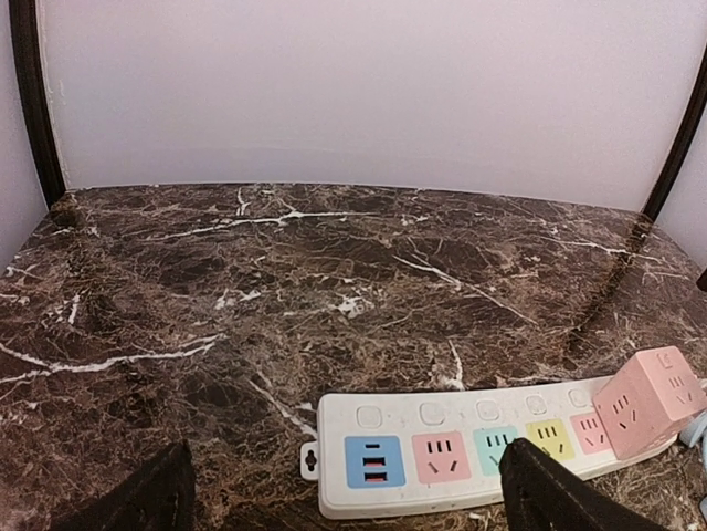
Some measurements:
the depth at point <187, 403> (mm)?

247 mm

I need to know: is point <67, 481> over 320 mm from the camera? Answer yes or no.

No

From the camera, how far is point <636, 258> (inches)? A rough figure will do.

19 in

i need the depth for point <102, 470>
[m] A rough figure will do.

0.19 m

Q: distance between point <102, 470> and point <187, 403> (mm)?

82 mm

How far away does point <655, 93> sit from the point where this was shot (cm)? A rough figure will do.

51 cm

